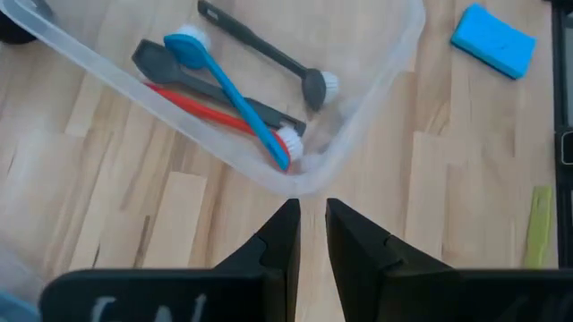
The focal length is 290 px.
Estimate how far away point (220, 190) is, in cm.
31.9
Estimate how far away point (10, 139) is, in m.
0.304
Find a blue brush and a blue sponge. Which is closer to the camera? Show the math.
Blue brush: pixel (188, 43), depth ≈ 30.7 cm
Blue sponge: pixel (486, 37), depth ≈ 38.1 cm
Comparison: 30.7 < 38.1
Closer: blue brush
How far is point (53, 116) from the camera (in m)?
0.314
